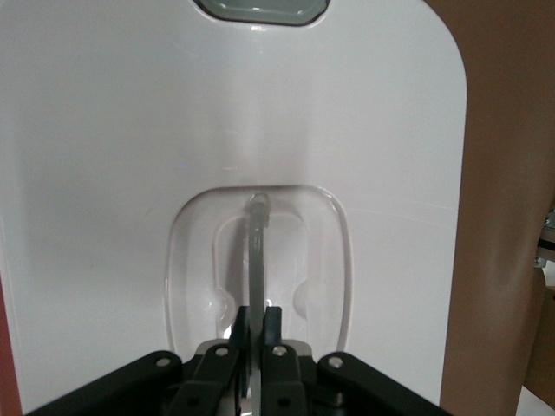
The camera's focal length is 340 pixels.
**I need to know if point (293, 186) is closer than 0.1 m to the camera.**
Nope

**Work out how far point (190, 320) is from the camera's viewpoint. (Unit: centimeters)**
~16.7 cm

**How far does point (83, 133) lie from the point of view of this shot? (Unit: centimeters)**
~13.8 cm

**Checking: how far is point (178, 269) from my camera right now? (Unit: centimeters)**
~16.1 cm

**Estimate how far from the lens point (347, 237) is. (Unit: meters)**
~0.181 m

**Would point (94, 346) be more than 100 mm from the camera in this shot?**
Yep

